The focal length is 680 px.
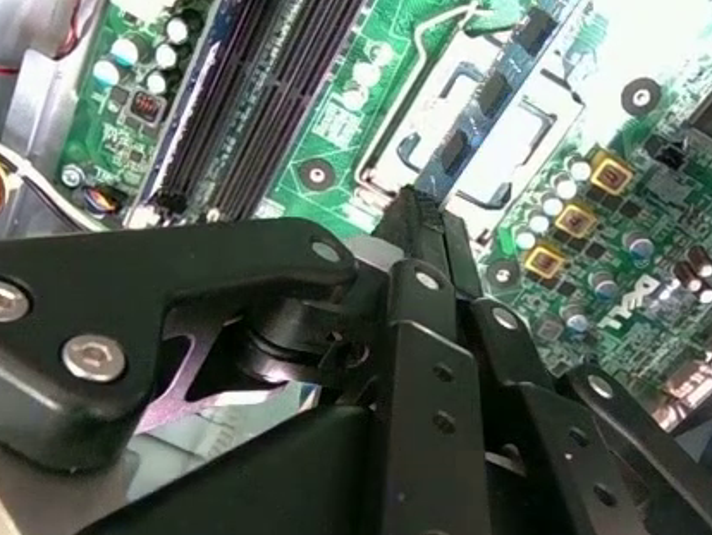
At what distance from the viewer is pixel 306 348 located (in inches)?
4.34

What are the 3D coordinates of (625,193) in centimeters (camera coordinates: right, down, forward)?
(9.0, -2.5, 22.6)

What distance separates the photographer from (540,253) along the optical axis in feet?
0.769

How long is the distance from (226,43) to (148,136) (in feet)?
0.155

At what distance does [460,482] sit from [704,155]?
0.186m

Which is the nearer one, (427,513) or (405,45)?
(427,513)

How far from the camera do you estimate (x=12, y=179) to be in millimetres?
225

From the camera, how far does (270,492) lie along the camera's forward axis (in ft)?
0.229

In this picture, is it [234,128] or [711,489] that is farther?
[234,128]

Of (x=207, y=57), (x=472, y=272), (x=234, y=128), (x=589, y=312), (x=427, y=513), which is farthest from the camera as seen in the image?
(x=589, y=312)

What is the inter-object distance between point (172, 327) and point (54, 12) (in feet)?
0.590

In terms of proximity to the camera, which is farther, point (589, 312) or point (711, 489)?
point (589, 312)

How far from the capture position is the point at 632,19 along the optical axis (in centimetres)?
19.9

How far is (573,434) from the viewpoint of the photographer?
9.4cm

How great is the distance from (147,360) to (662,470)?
7.8 centimetres

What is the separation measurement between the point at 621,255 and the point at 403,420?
183mm

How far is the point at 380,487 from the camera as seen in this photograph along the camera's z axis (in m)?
0.068

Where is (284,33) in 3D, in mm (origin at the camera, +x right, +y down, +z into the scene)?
(-21, -70, 205)

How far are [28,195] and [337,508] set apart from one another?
0.226 metres

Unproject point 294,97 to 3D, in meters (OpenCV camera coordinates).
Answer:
(-0.019, -0.053, 0.214)

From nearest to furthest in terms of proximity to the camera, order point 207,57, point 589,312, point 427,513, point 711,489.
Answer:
1. point 427,513
2. point 711,489
3. point 207,57
4. point 589,312

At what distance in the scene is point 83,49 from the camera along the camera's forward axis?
22.6 centimetres

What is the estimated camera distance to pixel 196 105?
0.698ft
